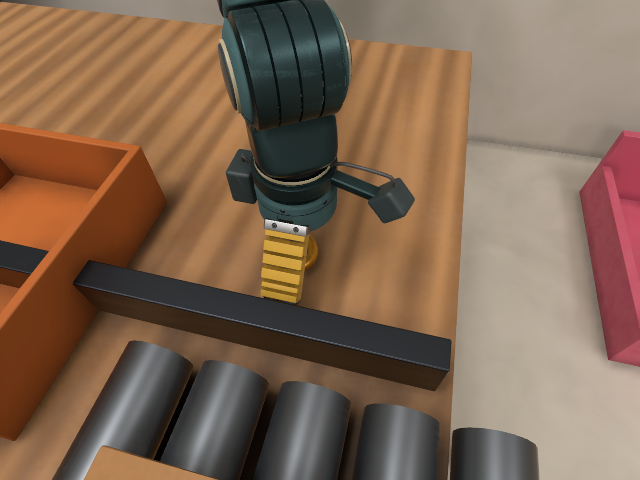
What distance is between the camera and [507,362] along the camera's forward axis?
120.2 cm

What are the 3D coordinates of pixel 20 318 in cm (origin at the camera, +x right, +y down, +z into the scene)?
(-24.0, 6.3, 32.5)

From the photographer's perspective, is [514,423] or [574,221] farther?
[574,221]

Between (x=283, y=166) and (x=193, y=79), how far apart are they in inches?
18.50

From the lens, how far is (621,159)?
1415 mm

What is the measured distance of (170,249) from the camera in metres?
0.461

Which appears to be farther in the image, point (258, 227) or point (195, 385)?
point (258, 227)

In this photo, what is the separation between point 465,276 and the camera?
138.1cm

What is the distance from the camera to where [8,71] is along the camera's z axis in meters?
0.692

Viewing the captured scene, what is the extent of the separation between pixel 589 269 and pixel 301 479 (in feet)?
4.780

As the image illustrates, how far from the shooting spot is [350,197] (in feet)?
1.649

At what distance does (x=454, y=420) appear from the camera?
1110 mm

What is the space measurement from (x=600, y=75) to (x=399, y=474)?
1695mm

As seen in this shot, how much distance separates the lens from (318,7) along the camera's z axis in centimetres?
23.3

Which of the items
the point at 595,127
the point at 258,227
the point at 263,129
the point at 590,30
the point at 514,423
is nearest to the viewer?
the point at 263,129

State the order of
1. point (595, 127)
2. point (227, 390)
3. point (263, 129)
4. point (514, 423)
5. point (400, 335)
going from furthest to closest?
point (595, 127)
point (514, 423)
point (400, 335)
point (227, 390)
point (263, 129)

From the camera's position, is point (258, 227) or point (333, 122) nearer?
point (333, 122)

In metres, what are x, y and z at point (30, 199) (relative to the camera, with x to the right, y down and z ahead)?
(-0.356, -0.050, 0.498)

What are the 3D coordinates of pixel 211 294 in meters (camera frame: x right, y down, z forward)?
(-0.097, 0.049, 0.362)

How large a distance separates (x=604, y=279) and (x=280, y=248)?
1350 millimetres

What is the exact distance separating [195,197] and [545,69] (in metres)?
1.501

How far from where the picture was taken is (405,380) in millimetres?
356

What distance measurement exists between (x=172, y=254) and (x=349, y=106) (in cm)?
34.2
